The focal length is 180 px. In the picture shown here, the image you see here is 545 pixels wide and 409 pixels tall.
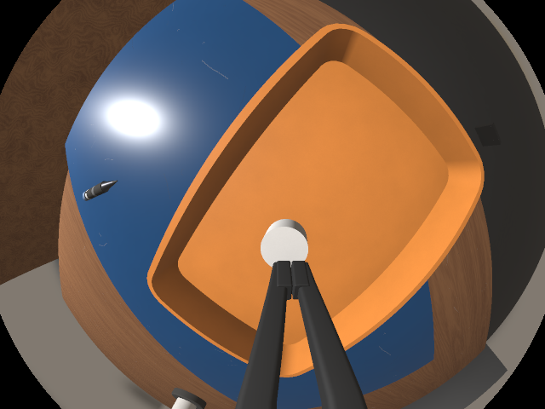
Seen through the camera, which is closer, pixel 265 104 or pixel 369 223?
pixel 265 104

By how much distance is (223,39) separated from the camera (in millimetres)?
117

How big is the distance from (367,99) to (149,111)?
7.74 inches

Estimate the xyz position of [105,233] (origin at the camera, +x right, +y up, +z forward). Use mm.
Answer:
(-225, -38, 171)

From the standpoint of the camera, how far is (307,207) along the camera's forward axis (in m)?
0.128

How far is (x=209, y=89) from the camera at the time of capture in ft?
0.415

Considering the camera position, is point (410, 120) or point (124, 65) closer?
point (410, 120)

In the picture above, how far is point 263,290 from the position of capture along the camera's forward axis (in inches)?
5.65

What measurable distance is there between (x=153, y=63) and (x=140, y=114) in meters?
0.063

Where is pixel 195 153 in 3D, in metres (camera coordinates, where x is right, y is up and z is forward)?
(-0.063, 0.041, 0.136)

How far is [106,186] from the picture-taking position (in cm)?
14.5

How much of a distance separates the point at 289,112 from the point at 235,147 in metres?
0.050

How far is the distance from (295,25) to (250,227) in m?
0.186

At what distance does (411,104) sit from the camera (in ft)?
0.299

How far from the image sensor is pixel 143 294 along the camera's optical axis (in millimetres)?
175

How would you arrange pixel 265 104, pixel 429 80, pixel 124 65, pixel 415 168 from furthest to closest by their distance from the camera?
pixel 429 80 → pixel 124 65 → pixel 415 168 → pixel 265 104

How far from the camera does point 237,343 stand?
0.125 meters
